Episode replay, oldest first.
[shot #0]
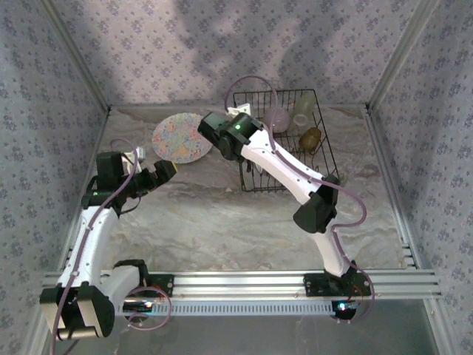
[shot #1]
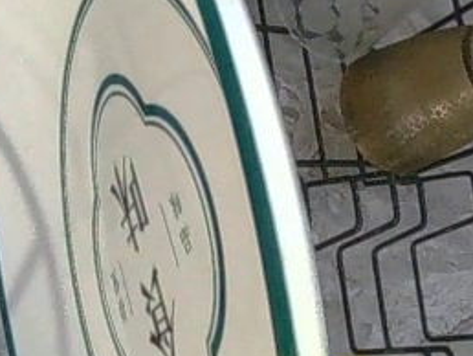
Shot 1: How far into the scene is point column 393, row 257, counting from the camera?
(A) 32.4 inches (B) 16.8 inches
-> B
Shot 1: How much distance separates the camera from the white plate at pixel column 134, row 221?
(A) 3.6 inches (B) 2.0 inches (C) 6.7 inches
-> C
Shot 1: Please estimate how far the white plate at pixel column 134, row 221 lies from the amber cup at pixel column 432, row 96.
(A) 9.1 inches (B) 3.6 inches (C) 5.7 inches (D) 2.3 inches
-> A
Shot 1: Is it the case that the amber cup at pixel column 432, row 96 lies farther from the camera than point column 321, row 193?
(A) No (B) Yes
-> A
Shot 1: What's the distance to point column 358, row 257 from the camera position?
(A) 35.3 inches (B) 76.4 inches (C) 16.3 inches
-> C
